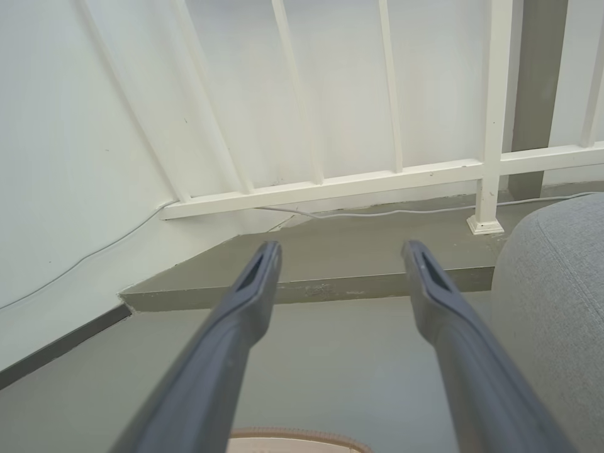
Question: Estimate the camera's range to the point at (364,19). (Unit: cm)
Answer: 74.8 cm

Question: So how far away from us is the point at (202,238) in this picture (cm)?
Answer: 97.4 cm

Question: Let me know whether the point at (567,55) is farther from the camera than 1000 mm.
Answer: no

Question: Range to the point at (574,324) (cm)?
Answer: 24.8 cm

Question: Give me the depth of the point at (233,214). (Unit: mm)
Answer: 993 mm

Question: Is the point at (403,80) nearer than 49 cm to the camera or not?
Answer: no

